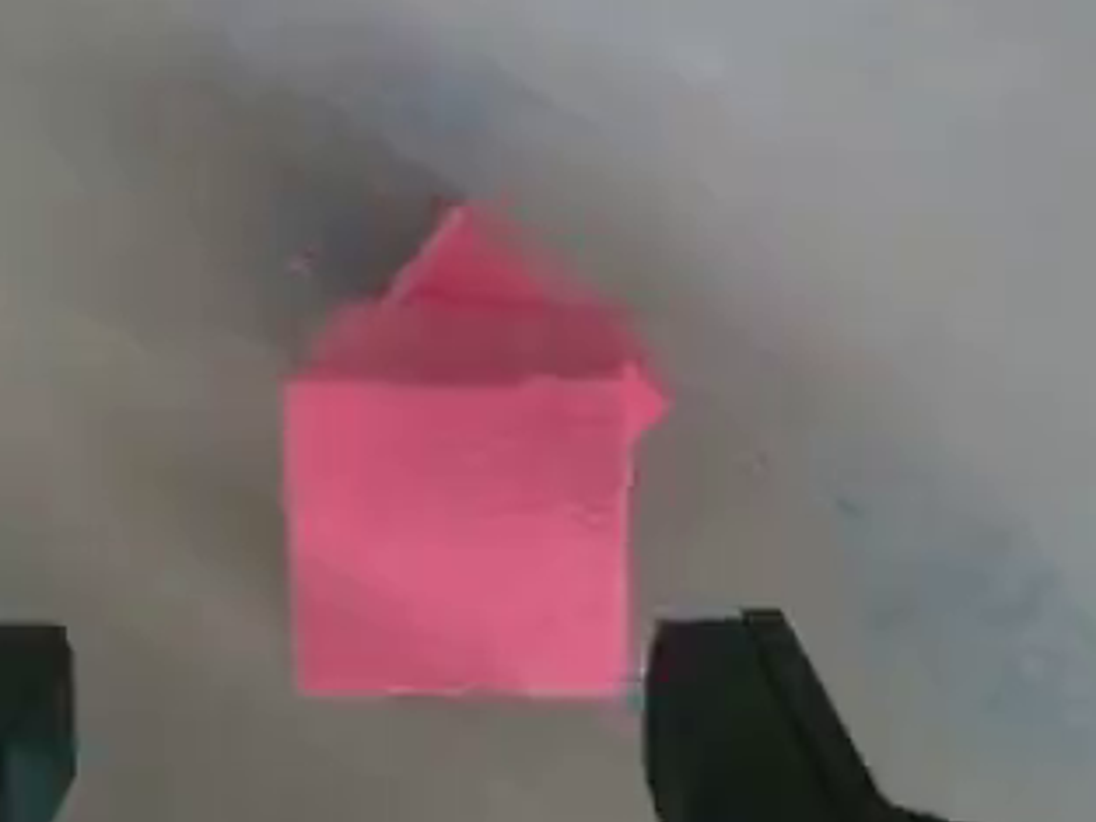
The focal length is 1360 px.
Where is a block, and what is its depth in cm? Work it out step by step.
Location: (467, 501)
Opposite edges: (284, 449), (634, 455)
Size in pixels = √((634 - 284)² + (455 - 449)²) = 350 px
Actual size ≈ 6.2 cm
Distance = focal length · actual size / size in pixels = 1360 · 6.2 / 350 = 24.1 cm
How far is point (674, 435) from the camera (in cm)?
36.3
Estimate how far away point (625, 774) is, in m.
0.38
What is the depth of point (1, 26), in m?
0.35
